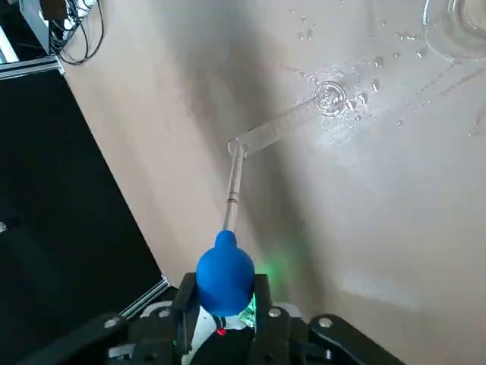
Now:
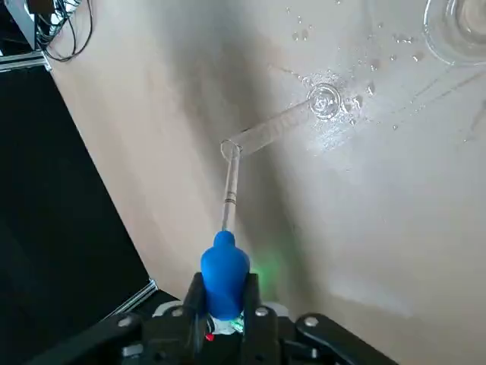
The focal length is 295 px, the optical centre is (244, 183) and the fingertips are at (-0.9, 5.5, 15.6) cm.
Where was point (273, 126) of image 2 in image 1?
[279, 124]
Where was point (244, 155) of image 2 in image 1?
[250, 154]
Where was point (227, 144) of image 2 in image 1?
[233, 143]
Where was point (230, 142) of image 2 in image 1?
[236, 141]
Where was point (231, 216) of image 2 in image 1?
[232, 215]
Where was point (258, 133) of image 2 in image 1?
[264, 132]
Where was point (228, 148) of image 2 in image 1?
[233, 147]
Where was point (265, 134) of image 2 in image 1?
[271, 133]
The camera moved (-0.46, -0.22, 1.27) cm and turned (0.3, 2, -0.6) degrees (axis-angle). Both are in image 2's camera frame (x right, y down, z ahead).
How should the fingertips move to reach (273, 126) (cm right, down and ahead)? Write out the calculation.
Same point in image 1: (279, 124)
Lens distortion: small
Corrected for the turn = (279, 124) rotated by (-0.3, -2, 0.6) degrees = (269, 126)
Shift in x = 269 - 273 = -4 px, too small to triangulate
Depth by eye: about 38.5 cm
Right of the camera = (x - centre x) * depth / focal length = (273 - 244) * 38.5 / 295 = 3.8 cm
Down from the camera = (y - centre y) * depth / focal length = (126 - 183) * 38.5 / 295 = -7.4 cm
Offset = (right, down, depth) - fingertips = (3.8, -7.4, 38.5) - (-0.9, 5.5, 15.6) = (4.7, -12.9, 22.9) cm
Would closing now pinch that exact spot? no
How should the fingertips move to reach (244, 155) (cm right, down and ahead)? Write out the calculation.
Same point in image 1: (250, 154)
Lens distortion: small
Corrected for the turn = (250, 154) rotated by (-0.3, -2, 0.6) degrees = (240, 156)
Shift in x = 240 - 244 = -4 px, too small to triangulate
Depth by eye: about 34.6 cm
Right of the camera = (x - centre x) * depth / focal length = (244 - 244) * 34.6 / 295 = 0.0 cm
Down from the camera = (y - centre y) * depth / focal length = (155 - 183) * 34.6 / 295 = -3.3 cm
Offset = (right, down, depth) - fingertips = (0.0, -3.3, 34.6) - (-0.9, 5.5, 15.6) = (0.9, -8.8, 19.0) cm
Would closing now pinch that exact spot? no
